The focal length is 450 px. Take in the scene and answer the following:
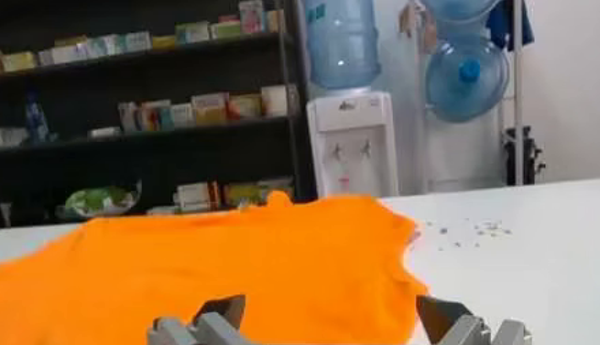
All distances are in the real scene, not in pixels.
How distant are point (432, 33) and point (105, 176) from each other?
1622mm

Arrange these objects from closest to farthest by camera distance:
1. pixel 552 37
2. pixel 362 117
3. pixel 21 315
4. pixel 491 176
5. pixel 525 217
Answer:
pixel 21 315 < pixel 525 217 < pixel 362 117 < pixel 552 37 < pixel 491 176

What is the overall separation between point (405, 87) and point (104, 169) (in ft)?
4.802

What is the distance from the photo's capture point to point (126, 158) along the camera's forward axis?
2155mm

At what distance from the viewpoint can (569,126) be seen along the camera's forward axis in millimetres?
1831

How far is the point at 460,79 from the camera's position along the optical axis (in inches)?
57.23

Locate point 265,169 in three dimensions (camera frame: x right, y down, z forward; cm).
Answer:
(-15.7, -1.0, 204.7)

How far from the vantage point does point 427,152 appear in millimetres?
1950

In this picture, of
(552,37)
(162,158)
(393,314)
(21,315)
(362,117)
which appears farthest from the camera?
(162,158)

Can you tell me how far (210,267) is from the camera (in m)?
0.465

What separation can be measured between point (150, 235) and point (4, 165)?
7.024 ft

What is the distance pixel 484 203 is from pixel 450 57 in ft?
3.448

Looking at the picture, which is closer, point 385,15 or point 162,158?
point 385,15

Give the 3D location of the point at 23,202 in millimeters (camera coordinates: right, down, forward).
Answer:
(-1308, 144, 2130)

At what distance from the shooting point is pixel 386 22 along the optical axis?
5.990ft

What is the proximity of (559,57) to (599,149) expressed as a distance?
424 millimetres

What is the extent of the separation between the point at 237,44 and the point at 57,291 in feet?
4.809

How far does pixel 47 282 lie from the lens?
478mm

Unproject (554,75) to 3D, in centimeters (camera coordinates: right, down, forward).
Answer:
(102.7, -38.9, 179.1)

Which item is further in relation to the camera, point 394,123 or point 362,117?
point 394,123

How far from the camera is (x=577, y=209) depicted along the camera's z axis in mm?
483

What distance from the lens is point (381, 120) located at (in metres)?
1.579

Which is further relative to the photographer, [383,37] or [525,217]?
[383,37]
